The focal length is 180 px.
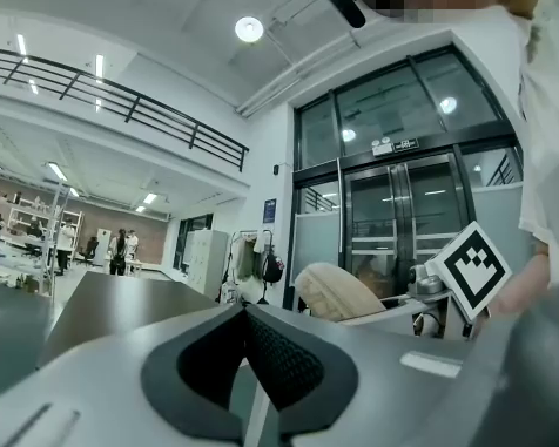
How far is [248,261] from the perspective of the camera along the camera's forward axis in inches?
112.91

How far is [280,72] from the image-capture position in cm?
364.9

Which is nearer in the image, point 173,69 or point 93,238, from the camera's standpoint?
point 173,69

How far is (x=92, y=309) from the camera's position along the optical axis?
1.356ft

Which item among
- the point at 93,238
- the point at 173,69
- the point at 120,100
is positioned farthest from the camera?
the point at 93,238

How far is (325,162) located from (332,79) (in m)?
1.972

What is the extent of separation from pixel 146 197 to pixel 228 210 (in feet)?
7.829

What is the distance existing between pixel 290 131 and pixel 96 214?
7393 millimetres

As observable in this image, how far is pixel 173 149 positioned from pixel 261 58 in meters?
3.103

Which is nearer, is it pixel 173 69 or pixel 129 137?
pixel 129 137

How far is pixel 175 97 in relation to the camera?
9.423 feet

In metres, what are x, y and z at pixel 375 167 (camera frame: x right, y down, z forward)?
(1.479, -0.844, 2.561)

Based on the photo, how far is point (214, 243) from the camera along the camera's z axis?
3.714 m

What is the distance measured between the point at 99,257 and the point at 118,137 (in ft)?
19.574

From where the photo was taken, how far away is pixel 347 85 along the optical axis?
3.213m

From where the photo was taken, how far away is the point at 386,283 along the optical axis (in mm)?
2162

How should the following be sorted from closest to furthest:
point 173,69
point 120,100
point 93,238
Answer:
point 120,100, point 173,69, point 93,238

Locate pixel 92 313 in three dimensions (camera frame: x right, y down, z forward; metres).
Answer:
(-0.659, 0.342, 0.384)

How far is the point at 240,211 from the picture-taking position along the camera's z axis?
3.910 m

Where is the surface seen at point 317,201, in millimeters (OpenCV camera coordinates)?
(686, -396, 3182)

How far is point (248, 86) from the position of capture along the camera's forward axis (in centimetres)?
402.7

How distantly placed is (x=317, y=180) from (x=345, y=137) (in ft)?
3.231

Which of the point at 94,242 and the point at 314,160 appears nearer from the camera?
the point at 314,160
